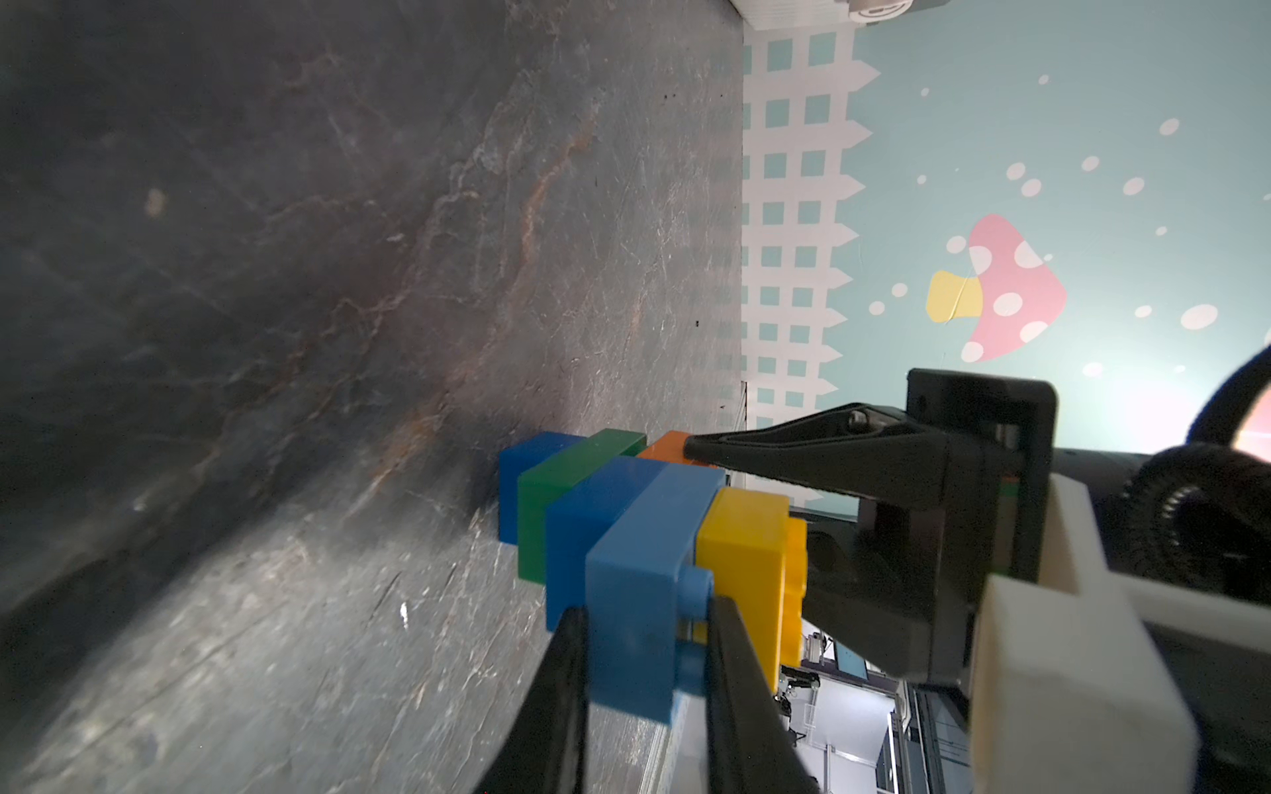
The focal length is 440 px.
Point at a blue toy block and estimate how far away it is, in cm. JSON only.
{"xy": [646, 583], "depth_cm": 8.3}
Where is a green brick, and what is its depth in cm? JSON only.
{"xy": [549, 481], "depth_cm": 13.1}
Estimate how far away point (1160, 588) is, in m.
0.078
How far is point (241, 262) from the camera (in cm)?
8.0
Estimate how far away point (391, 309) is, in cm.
11.0
